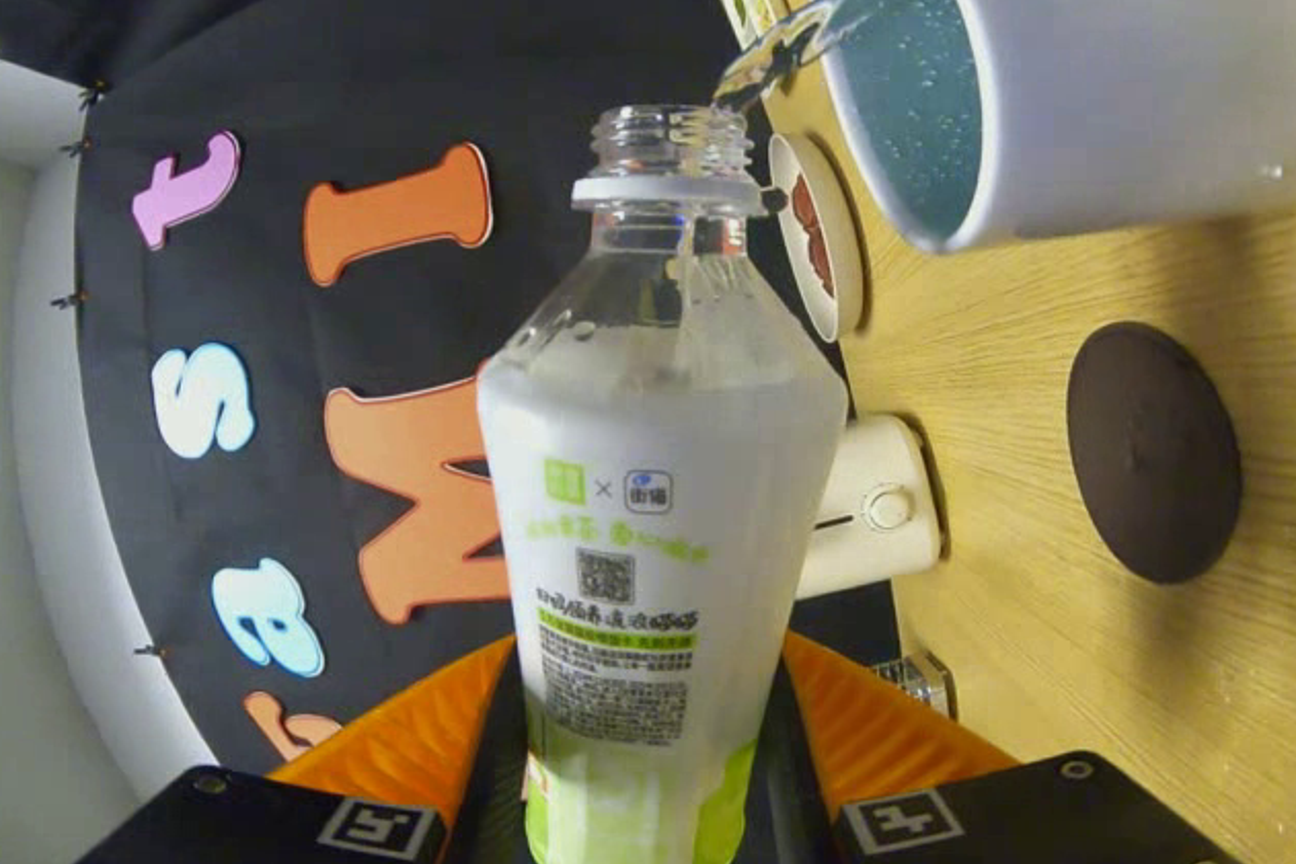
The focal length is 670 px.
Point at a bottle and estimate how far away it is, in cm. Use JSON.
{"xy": [658, 386], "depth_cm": 8.8}
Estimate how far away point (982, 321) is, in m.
0.29
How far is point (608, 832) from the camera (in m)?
0.11
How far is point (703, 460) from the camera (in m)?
0.09
